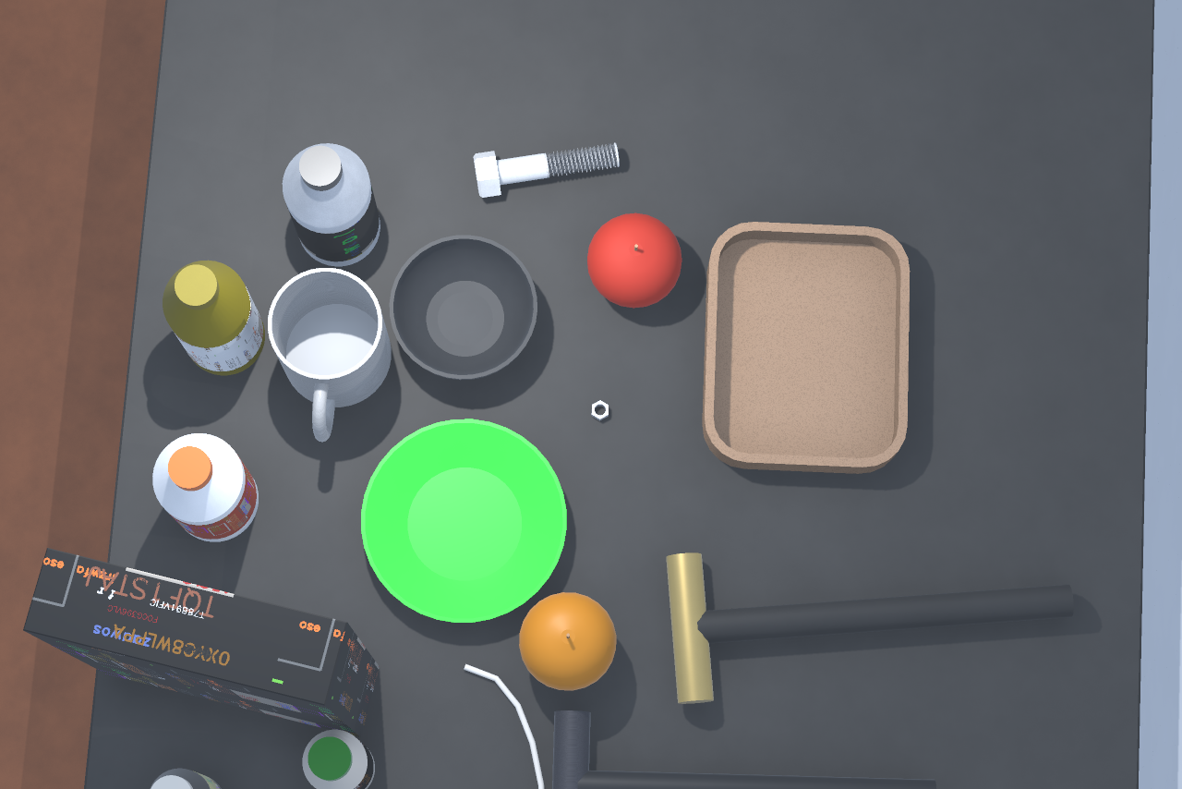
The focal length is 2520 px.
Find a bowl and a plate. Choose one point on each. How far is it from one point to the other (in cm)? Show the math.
Bowl: at (463, 307), depth ~ 194.2 cm
Plate: at (464, 520), depth ~ 190.9 cm
Difference in the image plane ~ 16.3 cm
Depth difference = 194.2 - 190.9 = 3.3 cm
Straight-line distance = sqrt(difference in the image plane**2 + depth difference**2) = sqrt(16.3**2 + 3.3**2) = 16.6 cm
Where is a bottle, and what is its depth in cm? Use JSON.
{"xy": [338, 761], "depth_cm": 174.7}
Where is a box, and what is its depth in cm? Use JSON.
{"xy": [203, 641], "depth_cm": 159.0}
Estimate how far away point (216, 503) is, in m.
1.802
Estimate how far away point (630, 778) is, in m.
1.853
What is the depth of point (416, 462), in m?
1.909
